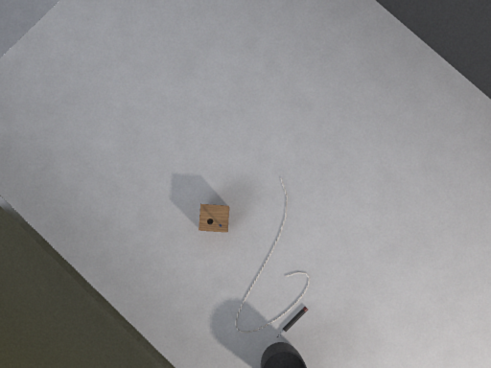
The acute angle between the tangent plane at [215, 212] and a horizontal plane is 0 degrees.
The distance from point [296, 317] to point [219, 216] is 29.7cm.
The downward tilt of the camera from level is 83 degrees.
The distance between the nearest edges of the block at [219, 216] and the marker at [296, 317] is 24.8cm.
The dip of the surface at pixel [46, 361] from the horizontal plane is 90 degrees.
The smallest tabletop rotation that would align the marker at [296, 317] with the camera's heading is 48 degrees.
